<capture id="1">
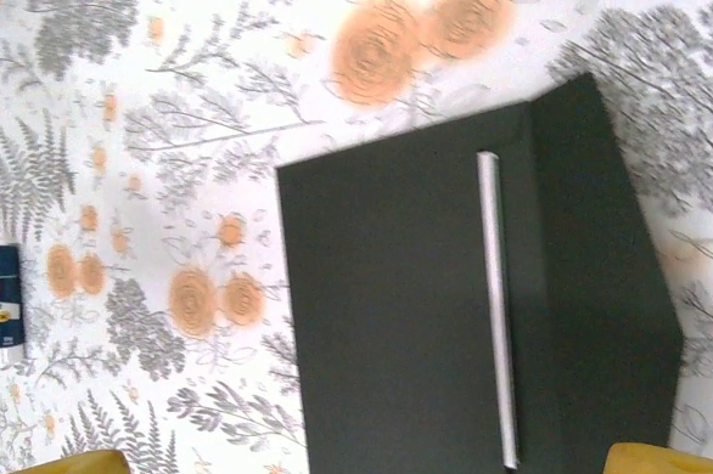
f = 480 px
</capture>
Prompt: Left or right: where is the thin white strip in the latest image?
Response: right

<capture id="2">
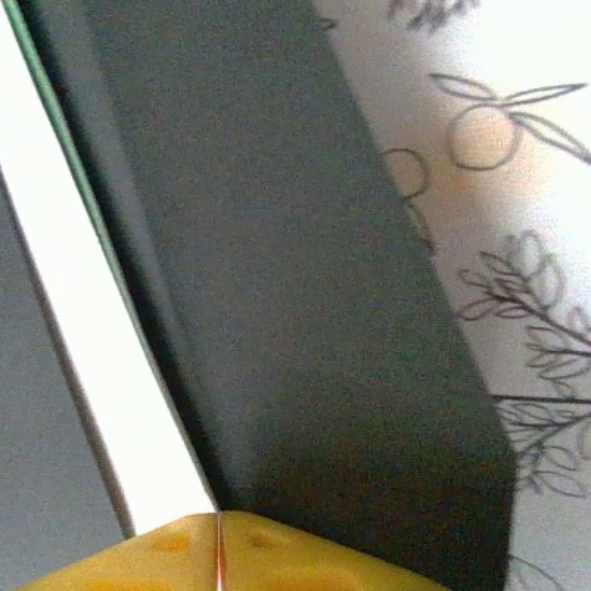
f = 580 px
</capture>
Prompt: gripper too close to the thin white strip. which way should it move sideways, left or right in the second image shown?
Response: right

